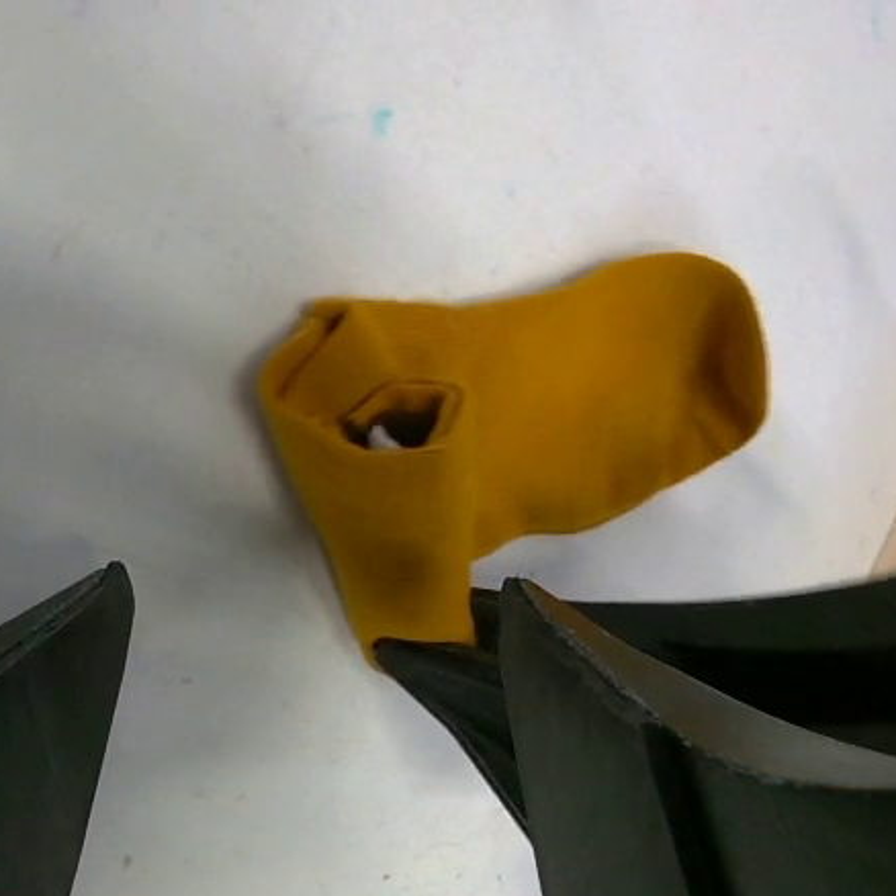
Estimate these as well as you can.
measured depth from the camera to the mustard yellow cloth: 195 mm
